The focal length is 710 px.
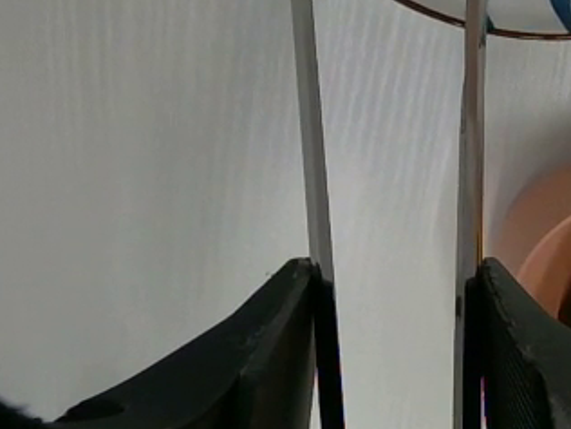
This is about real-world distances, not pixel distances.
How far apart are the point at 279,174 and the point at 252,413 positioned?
0.167m

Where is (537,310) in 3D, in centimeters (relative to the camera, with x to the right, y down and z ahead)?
(4.1, 1.6, 11.1)

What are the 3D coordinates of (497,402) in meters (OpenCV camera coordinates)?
(0.034, 0.031, 0.112)

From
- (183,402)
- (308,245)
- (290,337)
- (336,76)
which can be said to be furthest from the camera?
(308,245)

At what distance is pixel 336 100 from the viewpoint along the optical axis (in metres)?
0.236

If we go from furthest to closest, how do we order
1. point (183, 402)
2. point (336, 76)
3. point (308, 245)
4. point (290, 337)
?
point (308, 245) → point (336, 76) → point (290, 337) → point (183, 402)

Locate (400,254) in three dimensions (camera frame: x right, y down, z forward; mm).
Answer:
(42, 14, 256)

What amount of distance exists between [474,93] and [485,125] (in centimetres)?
1.3

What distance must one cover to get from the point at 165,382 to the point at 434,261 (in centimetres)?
18.1

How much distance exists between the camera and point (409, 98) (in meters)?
0.233

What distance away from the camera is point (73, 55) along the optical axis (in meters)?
0.239

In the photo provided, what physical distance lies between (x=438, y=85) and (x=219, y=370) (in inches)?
6.39

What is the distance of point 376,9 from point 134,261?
0.125 meters

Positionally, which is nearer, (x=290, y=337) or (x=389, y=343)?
(x=290, y=337)

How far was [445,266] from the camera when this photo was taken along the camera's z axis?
0.256m

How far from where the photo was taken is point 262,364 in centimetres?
9.3

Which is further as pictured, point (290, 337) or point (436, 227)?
point (436, 227)

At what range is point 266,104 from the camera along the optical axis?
0.239 m

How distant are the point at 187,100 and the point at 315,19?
51mm

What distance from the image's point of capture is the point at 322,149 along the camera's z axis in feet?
0.795

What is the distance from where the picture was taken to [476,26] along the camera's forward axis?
0.209 meters

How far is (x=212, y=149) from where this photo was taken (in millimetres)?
247

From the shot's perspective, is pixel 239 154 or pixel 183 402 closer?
pixel 183 402
